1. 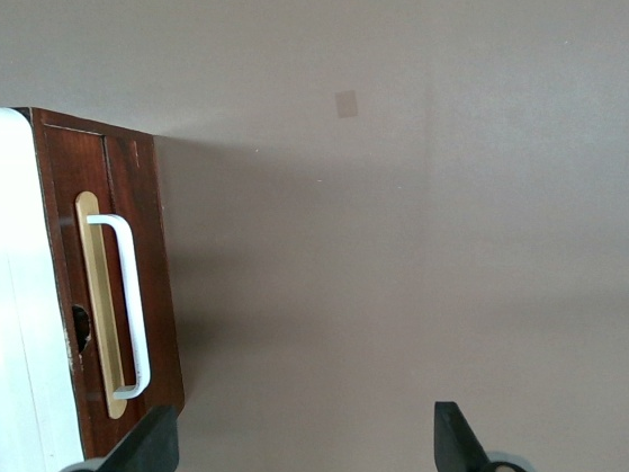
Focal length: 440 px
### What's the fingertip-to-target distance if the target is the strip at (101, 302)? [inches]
11.5

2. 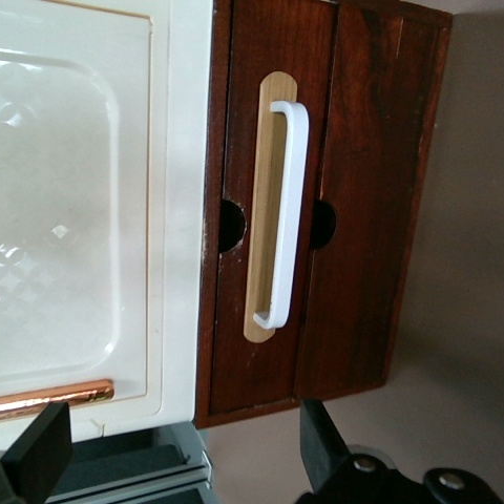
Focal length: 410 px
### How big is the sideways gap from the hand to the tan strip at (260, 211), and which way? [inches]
right by 2.0

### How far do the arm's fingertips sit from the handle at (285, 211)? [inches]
6.2

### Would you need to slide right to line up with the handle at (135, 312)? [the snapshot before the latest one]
No

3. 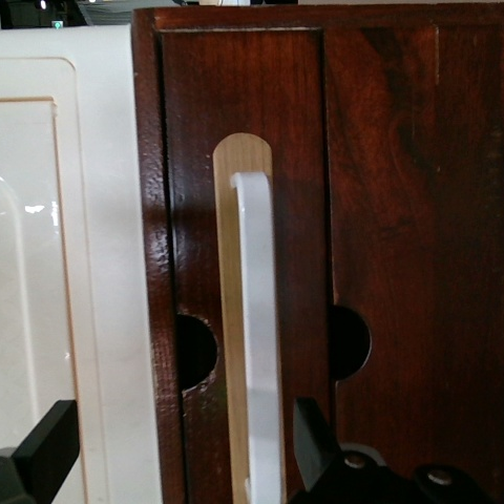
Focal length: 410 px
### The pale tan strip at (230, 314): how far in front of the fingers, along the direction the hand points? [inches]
1.9

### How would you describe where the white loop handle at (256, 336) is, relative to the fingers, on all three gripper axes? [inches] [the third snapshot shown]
right by 1.3, up by 0.5, forward by 0.8

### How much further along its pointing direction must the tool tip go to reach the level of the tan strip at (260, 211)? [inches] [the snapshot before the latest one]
6.1

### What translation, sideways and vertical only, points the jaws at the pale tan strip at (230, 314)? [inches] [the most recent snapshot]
right by 0.9, up by 0.6

